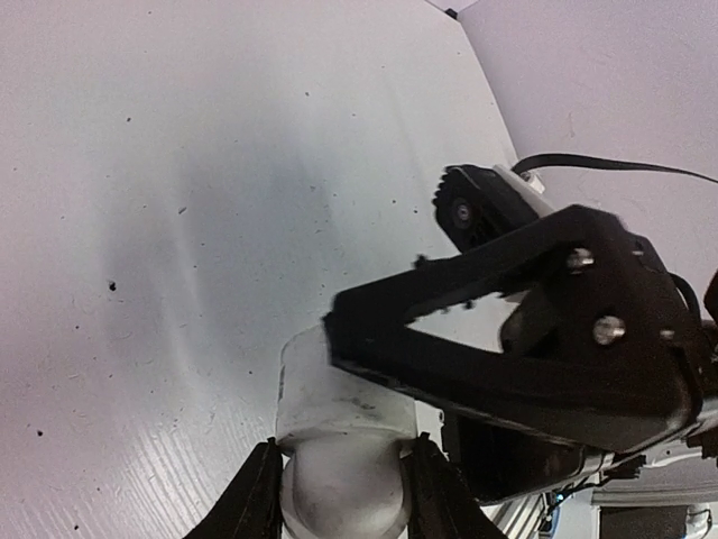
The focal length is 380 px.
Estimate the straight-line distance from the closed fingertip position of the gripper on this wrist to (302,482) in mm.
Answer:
19

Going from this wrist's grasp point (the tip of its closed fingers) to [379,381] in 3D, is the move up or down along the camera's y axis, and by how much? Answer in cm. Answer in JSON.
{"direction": "up", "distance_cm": 2.7}

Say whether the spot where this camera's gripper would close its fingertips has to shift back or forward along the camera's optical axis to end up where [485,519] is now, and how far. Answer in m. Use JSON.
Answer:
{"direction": "back", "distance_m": 0.037}

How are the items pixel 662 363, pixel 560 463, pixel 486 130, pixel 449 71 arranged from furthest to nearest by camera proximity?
1. pixel 486 130
2. pixel 449 71
3. pixel 560 463
4. pixel 662 363

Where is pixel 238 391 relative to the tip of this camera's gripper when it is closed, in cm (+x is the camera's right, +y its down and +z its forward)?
(-6.0, 1.7, 9.8)

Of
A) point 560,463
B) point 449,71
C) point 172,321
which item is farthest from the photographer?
point 449,71

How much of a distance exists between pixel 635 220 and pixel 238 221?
0.618 m

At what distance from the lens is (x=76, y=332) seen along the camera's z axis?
0.142m

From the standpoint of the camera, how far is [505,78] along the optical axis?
2.025 ft

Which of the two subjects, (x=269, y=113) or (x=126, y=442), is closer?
(x=126, y=442)

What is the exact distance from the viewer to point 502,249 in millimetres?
89

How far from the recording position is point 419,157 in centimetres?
37.0

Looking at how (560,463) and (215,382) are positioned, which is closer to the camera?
(560,463)

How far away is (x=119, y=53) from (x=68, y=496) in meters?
0.239

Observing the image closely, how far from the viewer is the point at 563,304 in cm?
8.8

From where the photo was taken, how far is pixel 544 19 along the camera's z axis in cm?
53.4

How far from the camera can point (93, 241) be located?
15.6 cm

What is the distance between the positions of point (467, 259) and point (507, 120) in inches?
26.05

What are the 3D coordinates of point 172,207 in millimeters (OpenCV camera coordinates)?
(-95, -30, 189)

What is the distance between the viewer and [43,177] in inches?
5.55

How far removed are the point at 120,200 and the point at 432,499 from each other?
186mm

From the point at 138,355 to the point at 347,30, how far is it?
34.7cm

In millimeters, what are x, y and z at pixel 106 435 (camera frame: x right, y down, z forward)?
(-112, 79, 139)

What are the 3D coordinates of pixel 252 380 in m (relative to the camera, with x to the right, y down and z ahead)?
(-0.053, 0.065, 0.200)

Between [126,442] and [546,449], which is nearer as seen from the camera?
[546,449]

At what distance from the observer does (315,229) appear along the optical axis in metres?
0.256

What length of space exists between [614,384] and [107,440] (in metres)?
0.191
